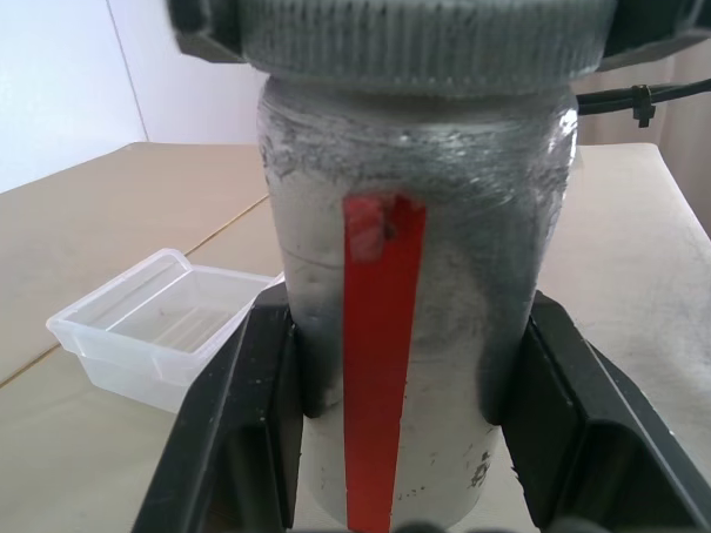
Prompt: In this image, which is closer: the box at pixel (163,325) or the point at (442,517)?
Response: That's the point at (442,517).

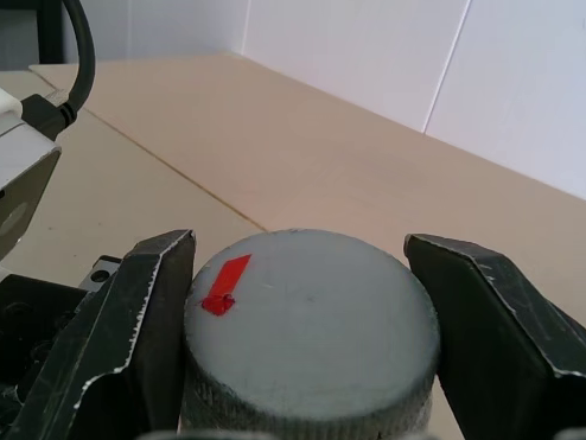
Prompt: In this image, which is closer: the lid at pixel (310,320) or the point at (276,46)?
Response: That's the lid at pixel (310,320).

